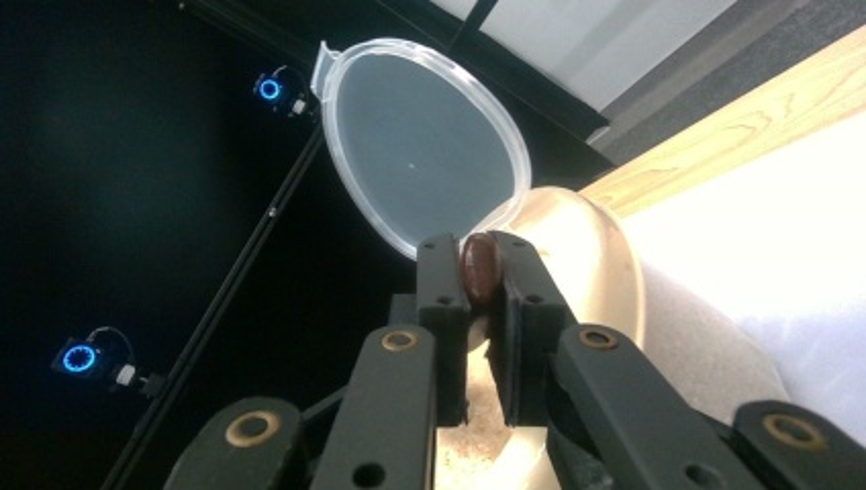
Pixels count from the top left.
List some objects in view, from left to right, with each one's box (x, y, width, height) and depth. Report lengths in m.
1. blue ring light camera: [51, 339, 59, 41]; 0.984 m
2. clear plastic lid: [310, 39, 221, 220]; 0.247 m

